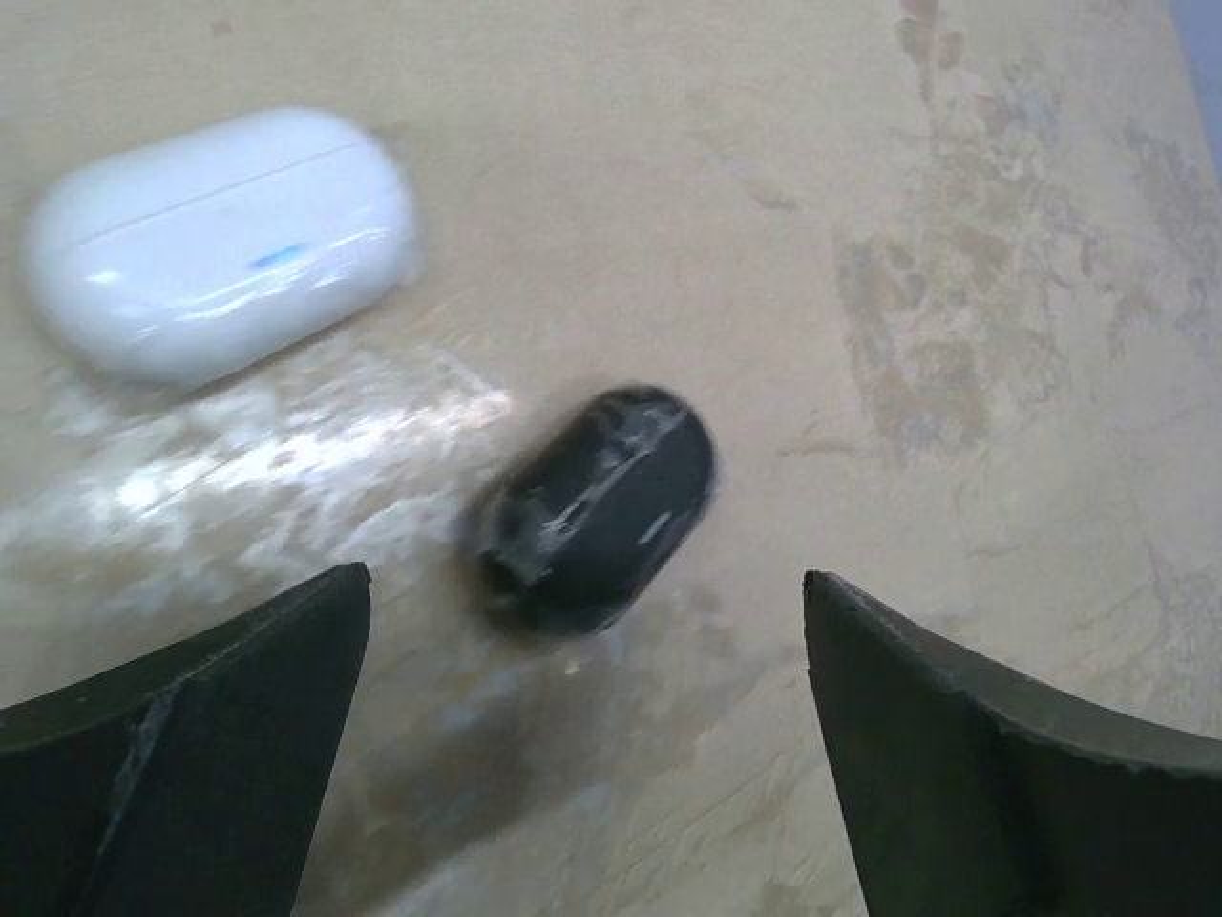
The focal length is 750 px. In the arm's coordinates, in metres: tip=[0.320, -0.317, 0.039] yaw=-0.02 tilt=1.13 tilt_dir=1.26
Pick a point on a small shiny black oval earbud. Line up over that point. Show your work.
Small shiny black oval earbud: at (594, 507)
Where the gripper would land: (570, 588)
Error right in the image ~ 0.005 m
Error up in the image ~ 0.017 m
Image right, in the arm's axes = (cos(yaw), sin(yaw)) = (cos(-0.02), sin(-0.02)) = (1.000, -0.020)
Image up, in the arm's axes = (-sin(yaw), cos(yaw)) = (0.020, 1.000)
Move = error right * image right + error up * image up = 0.005 * (1.000, -0.020) + 0.017 * (0.020, 1.000) = (0.005, 0.017) m
Target = tip + move = (0.320, -0.317) + (0.005, 0.017) = (0.325, -0.300) m
Length of the move = sqrt(0.005**2 + 0.017**2) = 0.018 m
Lined up already (within 0.02 m)? 0.018 < 0.02, so yes
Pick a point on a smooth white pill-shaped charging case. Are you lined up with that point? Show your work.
Smooth white pill-shaped charging case: at (222, 237)
Where the gripper would land: (570, 588)
Error right in the image ~ -0.070 m
Error up in the image ~ 0.057 m
Image right, in the arm's axes = (cos(yaw), sin(yaw)) = (cos(-0.02), sin(-0.02)) = (1.000, -0.020)
Image up, in the arm's axes = (-sin(yaw), cos(yaw)) = (0.020, 1.000)
Move = error right * image right + error up * image up = -0.070 * (1.000, -0.020) + 0.057 * (0.020, 1.000) = (-0.069, 0.058) m
Target = tip + move = (0.320, -0.317) + (-0.069, 0.058) = (0.251, -0.259) m
Length of the move = sqrt((-0.069)**2 + 0.058**2) = 0.090 m
Lined up (within 0.02 m)? 0.090 >= 0.02, so no
